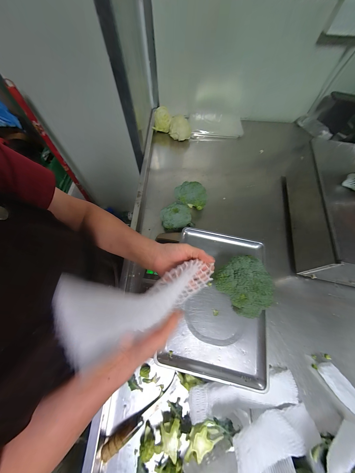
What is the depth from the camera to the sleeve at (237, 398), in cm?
37.2
